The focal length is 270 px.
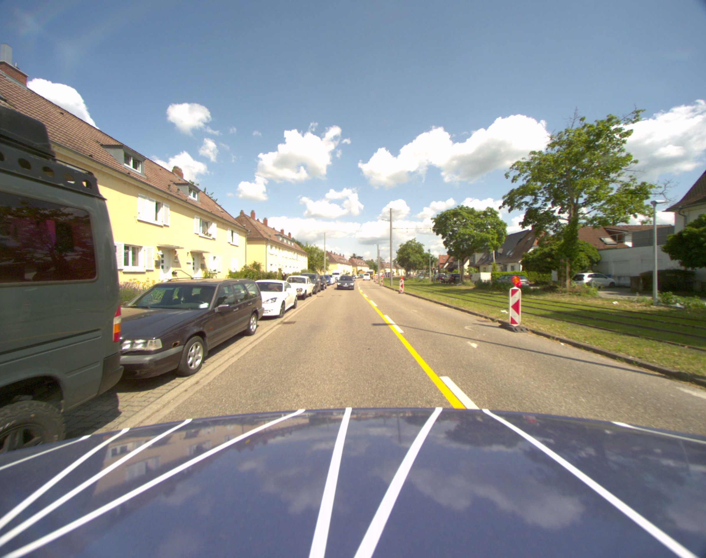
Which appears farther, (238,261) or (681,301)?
(238,261)

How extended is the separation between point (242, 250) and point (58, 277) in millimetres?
28284

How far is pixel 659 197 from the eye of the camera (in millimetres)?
15093

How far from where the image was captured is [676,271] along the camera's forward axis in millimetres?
21551

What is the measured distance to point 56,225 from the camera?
2068 mm

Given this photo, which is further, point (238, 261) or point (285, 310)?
point (238, 261)

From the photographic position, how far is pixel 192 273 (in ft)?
63.6

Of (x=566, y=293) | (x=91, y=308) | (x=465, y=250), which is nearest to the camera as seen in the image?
(x=91, y=308)

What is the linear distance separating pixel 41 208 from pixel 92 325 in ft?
3.22

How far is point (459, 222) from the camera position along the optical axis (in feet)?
109

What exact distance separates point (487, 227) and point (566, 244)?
555 inches

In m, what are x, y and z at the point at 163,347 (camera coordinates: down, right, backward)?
(0.93, -2.59, -3.62)

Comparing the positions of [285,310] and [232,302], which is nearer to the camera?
[232,302]

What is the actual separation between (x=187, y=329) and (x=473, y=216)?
120 ft

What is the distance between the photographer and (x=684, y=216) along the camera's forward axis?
20754mm

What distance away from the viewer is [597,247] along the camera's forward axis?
32.3 m

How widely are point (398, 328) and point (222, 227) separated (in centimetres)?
2101

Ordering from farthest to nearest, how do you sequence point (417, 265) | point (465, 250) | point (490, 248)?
1. point (417, 265)
2. point (465, 250)
3. point (490, 248)

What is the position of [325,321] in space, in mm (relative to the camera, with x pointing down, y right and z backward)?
(1533, -1011, -9656)

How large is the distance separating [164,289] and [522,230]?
24265 millimetres

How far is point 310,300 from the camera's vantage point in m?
17.1

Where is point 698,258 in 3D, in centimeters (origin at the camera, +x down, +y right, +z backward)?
(-129, 2147, -1688)

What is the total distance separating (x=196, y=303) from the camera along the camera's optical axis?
6566 mm
